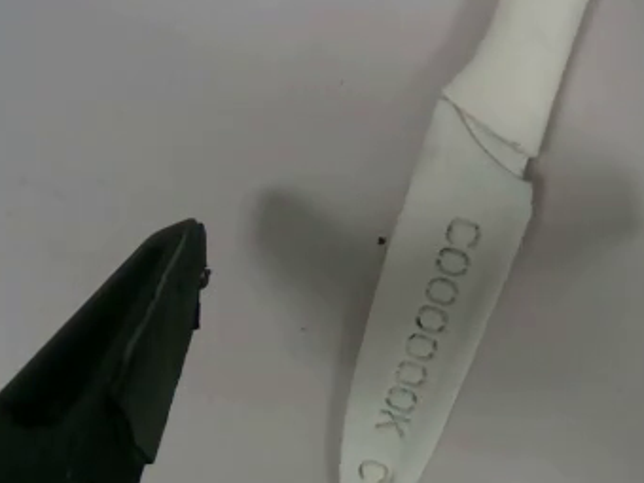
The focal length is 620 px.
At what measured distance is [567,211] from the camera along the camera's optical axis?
15.1cm

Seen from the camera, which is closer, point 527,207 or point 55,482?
point 55,482

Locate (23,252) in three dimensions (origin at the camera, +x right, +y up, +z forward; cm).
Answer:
(-7.7, -0.3, 17.2)

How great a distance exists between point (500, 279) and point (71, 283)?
0.367ft

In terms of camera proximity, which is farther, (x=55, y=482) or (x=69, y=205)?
(x=69, y=205)

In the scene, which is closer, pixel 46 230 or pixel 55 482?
pixel 55 482

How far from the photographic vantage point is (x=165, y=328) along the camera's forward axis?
0.362 ft

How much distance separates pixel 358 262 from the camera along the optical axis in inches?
6.31

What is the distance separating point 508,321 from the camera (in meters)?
0.16

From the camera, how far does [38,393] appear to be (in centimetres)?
8.7

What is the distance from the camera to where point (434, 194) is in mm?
148

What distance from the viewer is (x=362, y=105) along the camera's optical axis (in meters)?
0.15

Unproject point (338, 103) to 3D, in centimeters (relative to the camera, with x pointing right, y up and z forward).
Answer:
(0.4, 3.4, 15.5)

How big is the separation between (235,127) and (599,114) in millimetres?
90

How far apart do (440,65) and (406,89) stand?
1.0 centimetres

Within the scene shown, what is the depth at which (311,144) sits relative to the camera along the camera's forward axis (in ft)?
0.52

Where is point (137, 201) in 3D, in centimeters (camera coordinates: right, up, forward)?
(-4.6, 1.0, 16.5)

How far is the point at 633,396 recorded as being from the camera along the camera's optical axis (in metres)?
0.16

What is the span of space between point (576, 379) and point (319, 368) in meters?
0.07

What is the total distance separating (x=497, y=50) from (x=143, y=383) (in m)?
0.10

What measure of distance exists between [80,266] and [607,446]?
0.15m
